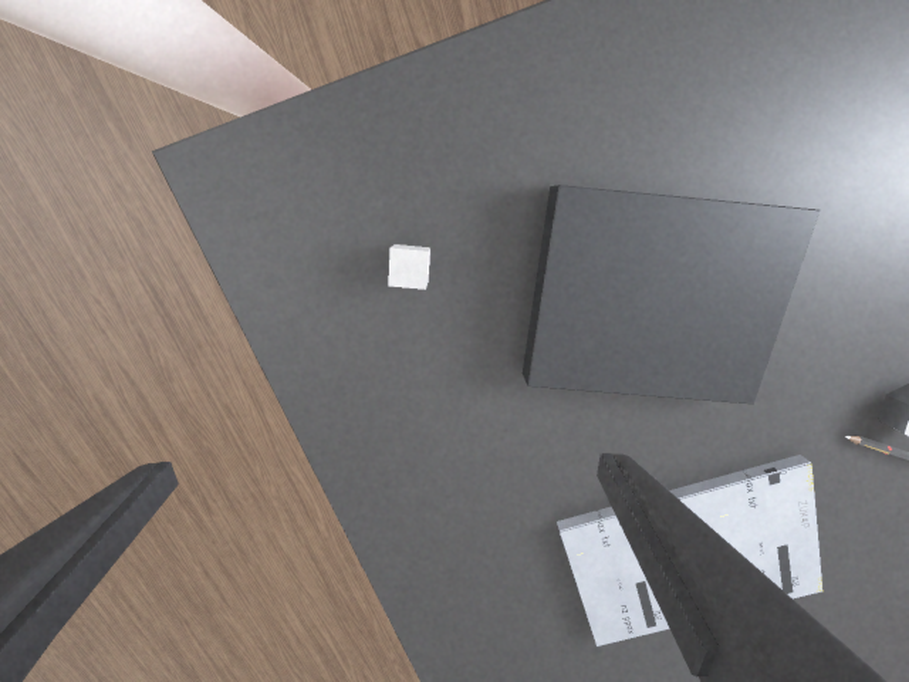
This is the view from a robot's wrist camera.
wrist view, fingers at the book, up or down?

down

In the approach direction, what's the distance between the fingertips and the box at (x=661, y=293)?

183 mm

What distance is the block at (x=409, y=266) from the robot's fingertips?

189 mm

Looking at this wrist-camera photo, should the end effector go up or down to be pointed right at the surface at (x=496, y=588)?

down

Give the along-axis distance from the fingertip plane to the book.

178 mm

how much sideways and how much vertical for the gripper to target the surface at (x=850, y=139)

right: 270 mm, then up: 72 mm

